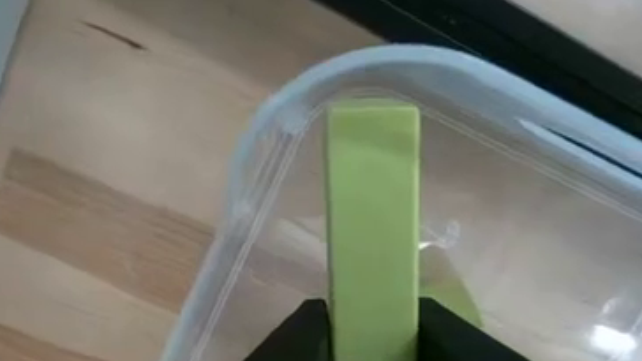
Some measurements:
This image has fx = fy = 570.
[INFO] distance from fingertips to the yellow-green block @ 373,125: 1.7 inches
